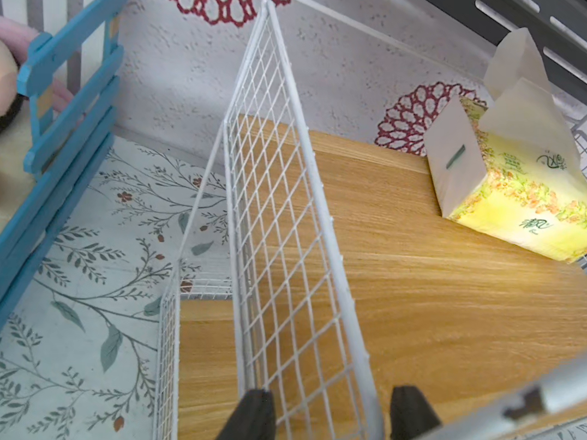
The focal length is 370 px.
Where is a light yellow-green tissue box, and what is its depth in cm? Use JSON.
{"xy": [510, 189], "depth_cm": 23.4}
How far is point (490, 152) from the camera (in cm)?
23.9
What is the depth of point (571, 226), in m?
0.255
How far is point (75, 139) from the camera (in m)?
0.336
